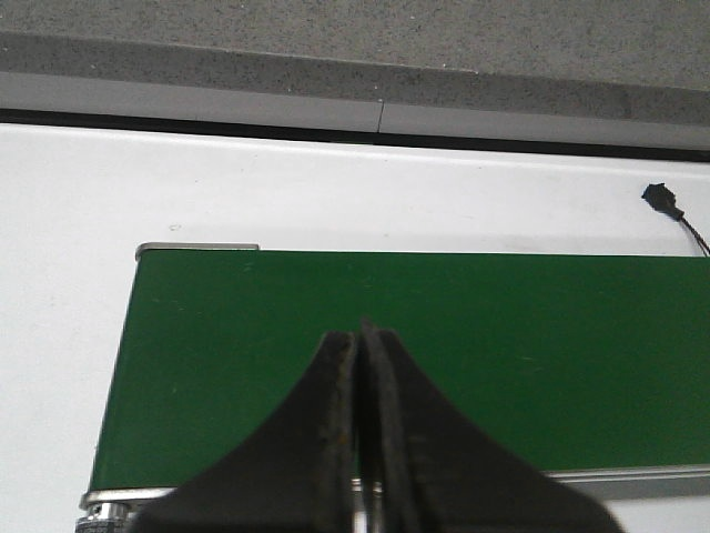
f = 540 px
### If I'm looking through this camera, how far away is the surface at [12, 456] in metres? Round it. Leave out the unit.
0.33

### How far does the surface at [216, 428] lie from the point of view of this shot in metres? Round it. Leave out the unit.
0.30

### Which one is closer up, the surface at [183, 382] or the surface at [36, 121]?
surface at [183, 382]

